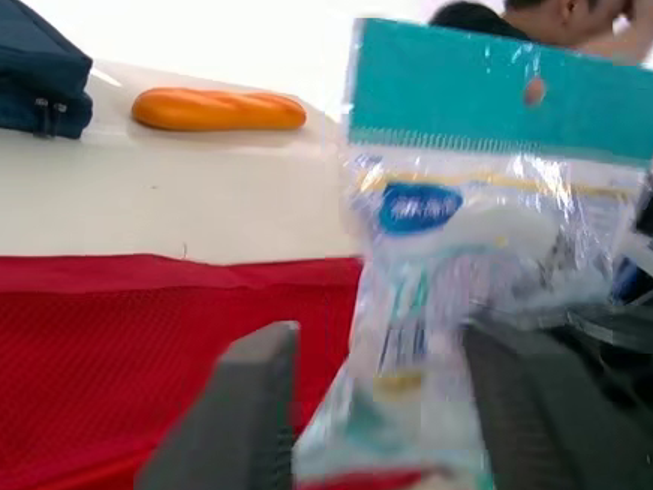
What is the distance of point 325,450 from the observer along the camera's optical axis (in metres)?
0.119

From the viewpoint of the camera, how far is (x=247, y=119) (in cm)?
64.8

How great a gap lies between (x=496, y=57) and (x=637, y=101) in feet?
0.113

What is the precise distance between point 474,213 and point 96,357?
190 millimetres

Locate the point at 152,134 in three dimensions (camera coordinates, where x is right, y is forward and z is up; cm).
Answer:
(-15.7, 53.9, 9.9)

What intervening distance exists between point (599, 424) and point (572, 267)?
2.55 inches

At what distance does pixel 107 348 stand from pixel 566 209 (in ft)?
0.666

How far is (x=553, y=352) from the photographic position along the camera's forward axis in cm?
8.1

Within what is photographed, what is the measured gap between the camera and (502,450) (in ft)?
0.269

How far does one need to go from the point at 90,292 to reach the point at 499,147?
228mm

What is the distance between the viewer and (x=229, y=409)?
69 millimetres

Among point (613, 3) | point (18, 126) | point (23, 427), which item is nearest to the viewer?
point (23, 427)

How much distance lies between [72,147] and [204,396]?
423mm

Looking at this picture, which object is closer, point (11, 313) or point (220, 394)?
point (220, 394)

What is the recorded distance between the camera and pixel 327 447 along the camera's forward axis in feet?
0.389

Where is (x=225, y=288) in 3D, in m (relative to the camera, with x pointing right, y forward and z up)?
(-0.058, 0.340, -0.025)

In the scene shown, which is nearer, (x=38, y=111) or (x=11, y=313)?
(x=11, y=313)

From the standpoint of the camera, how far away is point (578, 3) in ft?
3.052

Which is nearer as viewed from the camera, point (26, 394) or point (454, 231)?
point (454, 231)

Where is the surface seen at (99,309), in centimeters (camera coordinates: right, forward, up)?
(-10.6, 27.5, -3.0)

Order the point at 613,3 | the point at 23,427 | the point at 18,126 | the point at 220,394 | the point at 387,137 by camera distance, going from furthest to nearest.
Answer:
the point at 613,3, the point at 18,126, the point at 23,427, the point at 387,137, the point at 220,394

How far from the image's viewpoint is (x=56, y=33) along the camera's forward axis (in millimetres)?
480

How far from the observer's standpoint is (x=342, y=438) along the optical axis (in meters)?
0.118
